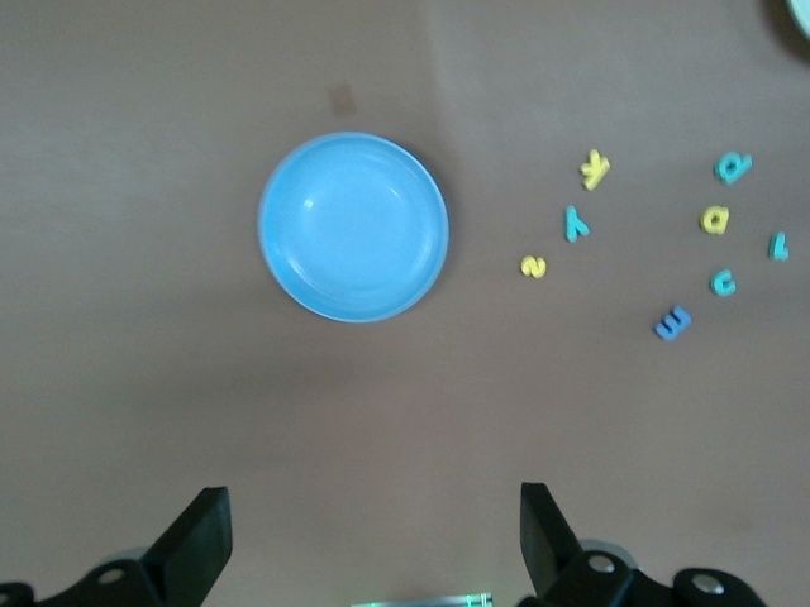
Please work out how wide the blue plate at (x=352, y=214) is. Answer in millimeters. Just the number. 198
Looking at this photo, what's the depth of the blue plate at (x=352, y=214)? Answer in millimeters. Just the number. 528
